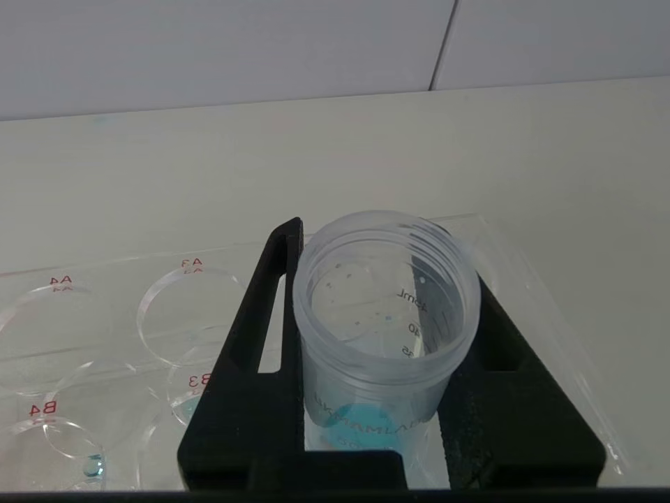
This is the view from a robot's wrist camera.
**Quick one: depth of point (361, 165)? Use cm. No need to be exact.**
Estimated at 27 cm.

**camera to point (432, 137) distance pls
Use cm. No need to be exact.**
Its depth is about 29 cm.

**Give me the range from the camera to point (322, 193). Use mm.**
255 mm, roughly.

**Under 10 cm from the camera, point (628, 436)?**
no

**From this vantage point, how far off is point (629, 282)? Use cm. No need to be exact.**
24 cm.

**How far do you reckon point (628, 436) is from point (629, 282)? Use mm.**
It comes to 86 mm.

